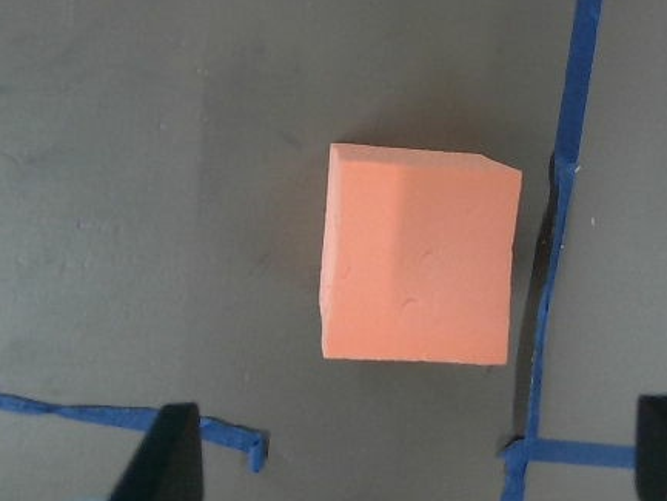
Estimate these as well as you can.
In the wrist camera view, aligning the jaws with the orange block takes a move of 0.6 centimeters to the right and 3.3 centimeters up.
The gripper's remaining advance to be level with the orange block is 6.0 centimeters.
